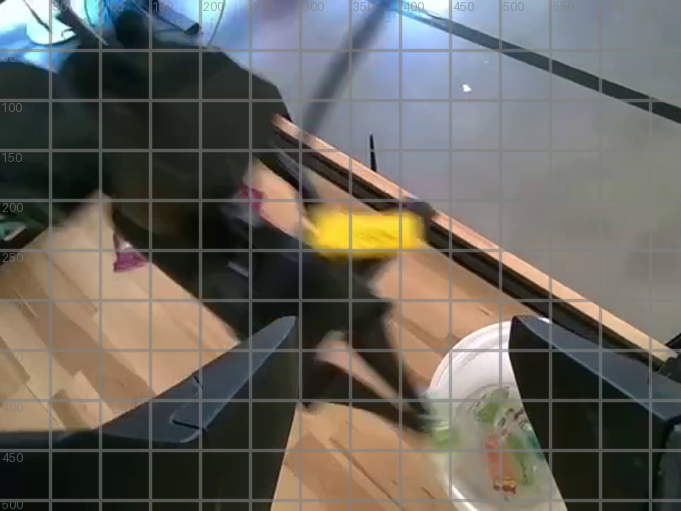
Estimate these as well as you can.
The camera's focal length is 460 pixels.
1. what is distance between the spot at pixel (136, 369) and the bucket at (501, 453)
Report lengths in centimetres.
39.1
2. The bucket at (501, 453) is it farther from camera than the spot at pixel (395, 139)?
no
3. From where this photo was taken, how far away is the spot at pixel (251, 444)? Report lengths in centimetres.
7.5
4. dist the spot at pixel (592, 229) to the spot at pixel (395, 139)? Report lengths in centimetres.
78.8
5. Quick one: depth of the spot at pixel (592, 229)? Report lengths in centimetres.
142.7
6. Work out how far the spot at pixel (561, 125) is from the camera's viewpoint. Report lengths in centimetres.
165.7
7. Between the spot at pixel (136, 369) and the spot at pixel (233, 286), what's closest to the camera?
spot at pixel (233, 286)
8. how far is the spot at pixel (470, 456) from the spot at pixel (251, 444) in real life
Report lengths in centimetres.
38.7
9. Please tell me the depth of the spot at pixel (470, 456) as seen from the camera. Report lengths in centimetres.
40.6
